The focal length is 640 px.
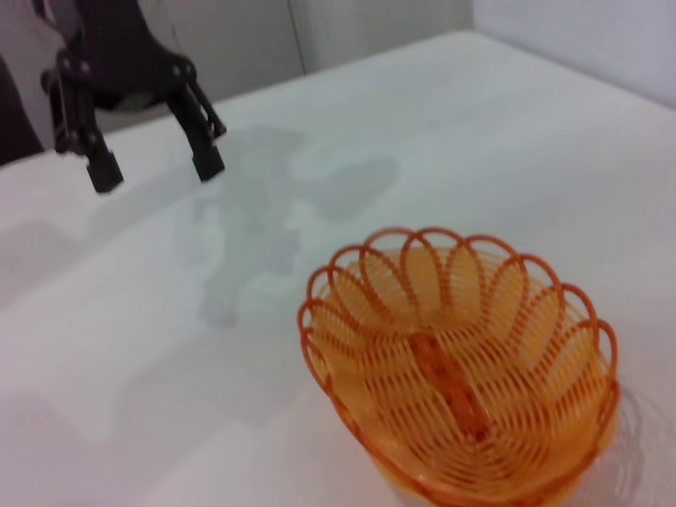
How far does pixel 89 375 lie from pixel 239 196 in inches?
8.70

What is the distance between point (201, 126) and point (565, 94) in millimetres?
440

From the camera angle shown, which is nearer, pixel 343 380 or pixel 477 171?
pixel 343 380

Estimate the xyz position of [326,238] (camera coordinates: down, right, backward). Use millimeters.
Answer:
(-14, -14, -503)

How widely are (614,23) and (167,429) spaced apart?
55.1 cm

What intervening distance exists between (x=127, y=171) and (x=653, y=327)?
50.6 cm

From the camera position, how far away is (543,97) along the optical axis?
0.66 metres

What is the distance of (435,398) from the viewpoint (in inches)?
12.67

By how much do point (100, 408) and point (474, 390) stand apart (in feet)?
0.73

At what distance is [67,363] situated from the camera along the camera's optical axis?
0.42 metres

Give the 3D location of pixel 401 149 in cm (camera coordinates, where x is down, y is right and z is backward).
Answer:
(-10.1, 5.4, -61.1)

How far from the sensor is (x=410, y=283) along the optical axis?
0.38 m

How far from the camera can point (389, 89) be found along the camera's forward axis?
0.74 meters

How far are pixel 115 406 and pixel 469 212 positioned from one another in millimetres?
290

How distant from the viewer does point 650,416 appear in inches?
12.85

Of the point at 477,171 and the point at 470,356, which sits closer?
the point at 470,356

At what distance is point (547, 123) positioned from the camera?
2.001ft

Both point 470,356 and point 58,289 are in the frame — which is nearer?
point 470,356

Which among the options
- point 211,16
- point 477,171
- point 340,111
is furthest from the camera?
point 211,16

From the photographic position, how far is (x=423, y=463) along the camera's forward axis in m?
0.30

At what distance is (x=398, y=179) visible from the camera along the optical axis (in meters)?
0.56

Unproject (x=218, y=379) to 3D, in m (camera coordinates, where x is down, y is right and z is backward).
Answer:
(0.076, -0.077, -0.391)

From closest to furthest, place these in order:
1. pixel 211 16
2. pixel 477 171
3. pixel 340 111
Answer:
1. pixel 477 171
2. pixel 340 111
3. pixel 211 16
